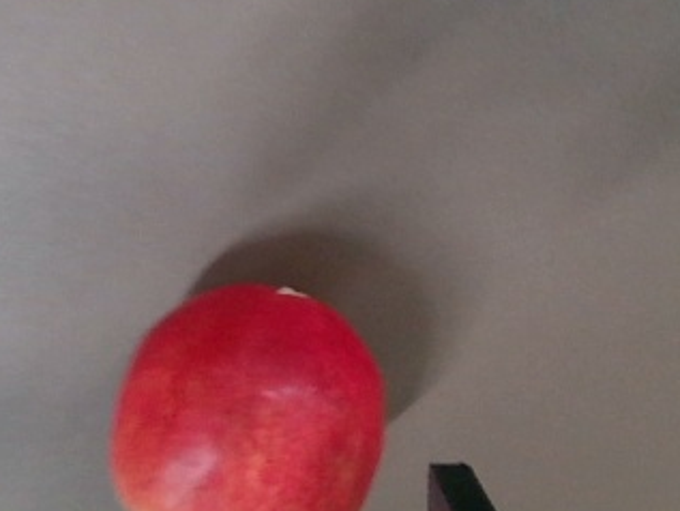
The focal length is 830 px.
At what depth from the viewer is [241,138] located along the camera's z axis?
24.6 cm

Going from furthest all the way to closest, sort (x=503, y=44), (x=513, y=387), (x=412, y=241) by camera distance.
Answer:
(x=513, y=387)
(x=412, y=241)
(x=503, y=44)

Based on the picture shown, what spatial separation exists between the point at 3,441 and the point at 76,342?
5.1cm

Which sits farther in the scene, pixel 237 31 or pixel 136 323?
pixel 136 323

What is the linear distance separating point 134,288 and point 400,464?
0.355ft

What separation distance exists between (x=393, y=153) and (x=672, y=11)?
8.5 cm

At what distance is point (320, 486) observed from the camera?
0.718ft

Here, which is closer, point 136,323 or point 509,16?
point 509,16

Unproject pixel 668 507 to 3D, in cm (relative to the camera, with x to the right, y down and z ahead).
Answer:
(10.9, 8.4, 30.1)

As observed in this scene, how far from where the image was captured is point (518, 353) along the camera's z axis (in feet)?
0.906

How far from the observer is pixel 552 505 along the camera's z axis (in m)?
0.299

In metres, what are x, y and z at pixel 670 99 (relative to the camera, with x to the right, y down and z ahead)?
(0.093, -0.045, 0.245)

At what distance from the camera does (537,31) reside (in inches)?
9.27

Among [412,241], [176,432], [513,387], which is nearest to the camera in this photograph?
[176,432]

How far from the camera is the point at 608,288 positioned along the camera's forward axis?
0.269 metres

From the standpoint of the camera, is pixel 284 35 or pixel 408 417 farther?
pixel 408 417

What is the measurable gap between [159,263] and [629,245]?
144 mm

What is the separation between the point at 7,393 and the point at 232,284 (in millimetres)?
92

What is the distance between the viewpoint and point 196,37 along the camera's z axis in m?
0.233

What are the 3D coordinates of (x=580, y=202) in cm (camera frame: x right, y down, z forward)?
(7.1, -1.6, 25.7)

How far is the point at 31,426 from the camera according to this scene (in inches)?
11.29

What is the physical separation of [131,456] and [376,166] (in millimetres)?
108

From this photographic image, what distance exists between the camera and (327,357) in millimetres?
222
